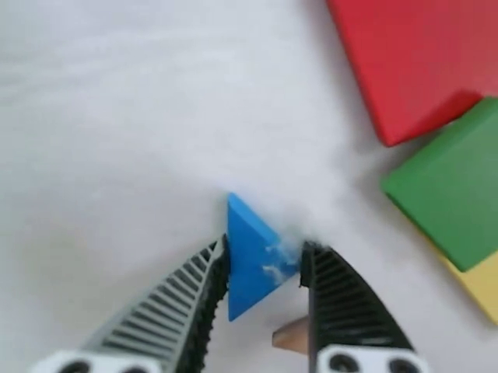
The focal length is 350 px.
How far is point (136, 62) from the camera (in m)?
0.09
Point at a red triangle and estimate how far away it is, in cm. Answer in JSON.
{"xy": [421, 62], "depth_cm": 9.1}
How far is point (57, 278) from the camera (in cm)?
12.3
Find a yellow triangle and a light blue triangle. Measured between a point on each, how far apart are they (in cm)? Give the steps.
Yellow triangle: at (484, 290), depth ≈ 11.4 cm
Light blue triangle: at (250, 267), depth ≈ 11.6 cm
Offset across the image ≈ 7.6 cm
Depth offset = 11.6 − 11.4 = 0.2 cm
Straight-line distance = √(offset across the image² + depth offset²) = √(7.6² + 0.2²) = 7.6 cm
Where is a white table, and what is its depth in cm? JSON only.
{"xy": [117, 116], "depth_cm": 10.1}
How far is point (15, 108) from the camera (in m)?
0.10
